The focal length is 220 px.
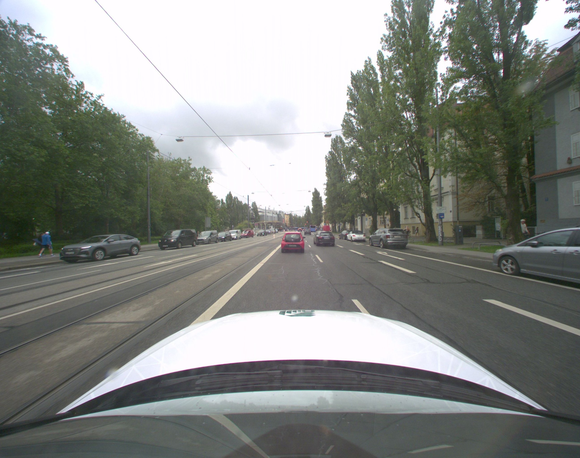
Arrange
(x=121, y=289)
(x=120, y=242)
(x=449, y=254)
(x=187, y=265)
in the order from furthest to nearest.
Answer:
(x=120, y=242) > (x=449, y=254) > (x=187, y=265) > (x=121, y=289)

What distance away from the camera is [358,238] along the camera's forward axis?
2739 centimetres

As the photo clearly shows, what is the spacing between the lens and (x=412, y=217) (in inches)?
1395

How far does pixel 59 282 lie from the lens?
272 inches

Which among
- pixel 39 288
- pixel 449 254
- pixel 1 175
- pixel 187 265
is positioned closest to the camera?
pixel 39 288

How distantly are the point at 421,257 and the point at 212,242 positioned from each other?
25.3m

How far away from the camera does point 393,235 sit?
56.1 ft

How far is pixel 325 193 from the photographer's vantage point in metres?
70.0

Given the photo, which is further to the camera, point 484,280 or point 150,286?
point 484,280

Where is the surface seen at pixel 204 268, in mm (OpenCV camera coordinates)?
(-3690, 1660, 8973)

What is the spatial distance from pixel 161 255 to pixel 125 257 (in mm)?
2031

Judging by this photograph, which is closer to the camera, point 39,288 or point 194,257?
point 39,288

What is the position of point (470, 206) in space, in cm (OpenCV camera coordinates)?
(1972, -238, 2427)

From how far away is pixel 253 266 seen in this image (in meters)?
9.00

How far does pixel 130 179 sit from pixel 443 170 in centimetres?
3168

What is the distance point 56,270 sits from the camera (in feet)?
32.8

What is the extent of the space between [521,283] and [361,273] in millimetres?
4269

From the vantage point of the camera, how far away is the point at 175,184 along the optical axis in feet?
157

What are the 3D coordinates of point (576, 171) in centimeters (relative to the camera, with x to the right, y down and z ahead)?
(1983, -391, 1523)

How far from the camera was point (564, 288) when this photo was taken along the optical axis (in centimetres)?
550

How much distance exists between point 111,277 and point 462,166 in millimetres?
19074

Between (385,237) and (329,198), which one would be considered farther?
(329,198)

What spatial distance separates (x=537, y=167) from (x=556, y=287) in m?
19.1
